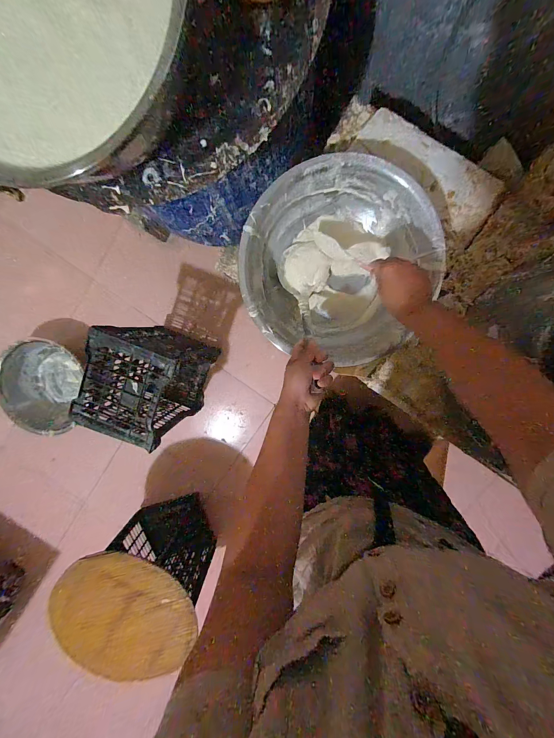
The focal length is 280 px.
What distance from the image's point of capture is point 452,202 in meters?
0.59

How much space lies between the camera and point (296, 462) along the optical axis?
1.331ft

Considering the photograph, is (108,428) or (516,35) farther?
(108,428)

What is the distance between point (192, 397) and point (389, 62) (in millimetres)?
1240

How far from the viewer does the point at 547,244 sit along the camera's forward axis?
0.53m

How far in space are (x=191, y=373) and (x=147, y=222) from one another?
62.7cm

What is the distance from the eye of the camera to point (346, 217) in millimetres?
607

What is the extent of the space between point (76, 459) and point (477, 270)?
5.637ft

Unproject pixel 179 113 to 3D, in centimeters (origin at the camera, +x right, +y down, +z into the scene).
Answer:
(-13.4, -35.2, 38.5)

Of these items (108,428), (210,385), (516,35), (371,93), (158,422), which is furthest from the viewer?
(210,385)

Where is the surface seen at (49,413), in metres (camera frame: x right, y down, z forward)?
(-1.096, 0.215, 1.345)

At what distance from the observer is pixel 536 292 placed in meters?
0.52

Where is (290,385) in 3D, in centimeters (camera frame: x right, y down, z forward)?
(2.2, 2.7, 45.2)

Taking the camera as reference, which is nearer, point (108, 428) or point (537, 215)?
point (537, 215)

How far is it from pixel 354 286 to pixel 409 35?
1.717 feet

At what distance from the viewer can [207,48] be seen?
1.188 feet

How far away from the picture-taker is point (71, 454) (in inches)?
53.44

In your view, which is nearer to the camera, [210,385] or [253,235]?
[253,235]

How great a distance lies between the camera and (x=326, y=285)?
626mm

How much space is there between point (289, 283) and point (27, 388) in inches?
52.63

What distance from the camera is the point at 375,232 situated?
1.993 feet

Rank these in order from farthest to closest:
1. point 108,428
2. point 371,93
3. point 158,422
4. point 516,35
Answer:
point 158,422, point 108,428, point 371,93, point 516,35

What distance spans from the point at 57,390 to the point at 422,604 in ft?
5.30
